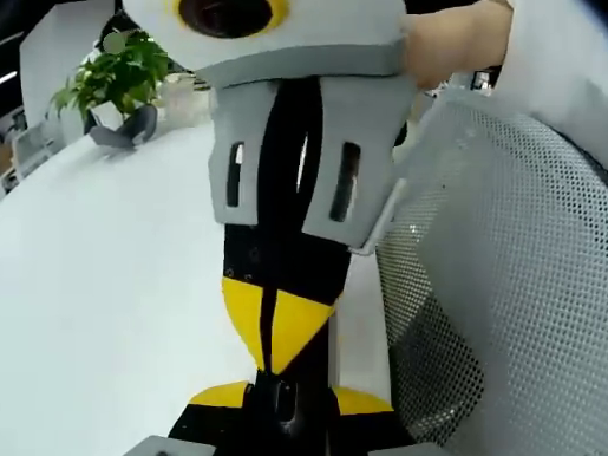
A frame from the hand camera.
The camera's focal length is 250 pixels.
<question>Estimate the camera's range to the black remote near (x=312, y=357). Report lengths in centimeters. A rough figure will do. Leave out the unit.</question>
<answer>11</answer>
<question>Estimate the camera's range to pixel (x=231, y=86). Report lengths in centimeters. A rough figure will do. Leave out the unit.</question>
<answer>9</answer>
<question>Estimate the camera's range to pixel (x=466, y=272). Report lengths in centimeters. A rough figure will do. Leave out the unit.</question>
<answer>15</answer>
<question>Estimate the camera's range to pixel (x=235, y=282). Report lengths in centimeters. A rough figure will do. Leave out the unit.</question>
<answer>10</answer>
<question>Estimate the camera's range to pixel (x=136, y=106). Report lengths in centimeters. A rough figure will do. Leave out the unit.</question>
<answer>44</answer>
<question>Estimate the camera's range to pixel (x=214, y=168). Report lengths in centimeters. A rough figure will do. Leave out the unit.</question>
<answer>10</answer>
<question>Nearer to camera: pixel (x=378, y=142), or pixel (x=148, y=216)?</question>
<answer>pixel (x=378, y=142)</answer>
